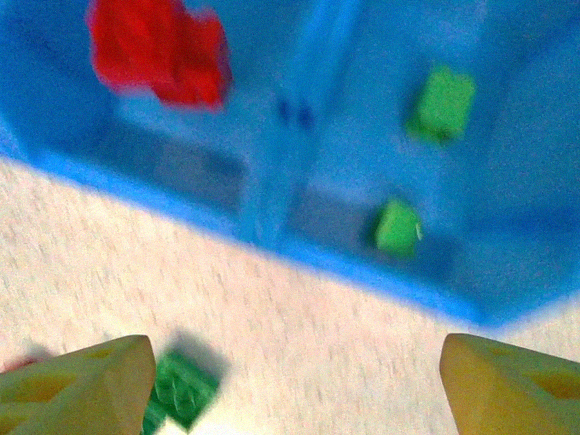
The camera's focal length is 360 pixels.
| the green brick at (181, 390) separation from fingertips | 18.2 cm. |
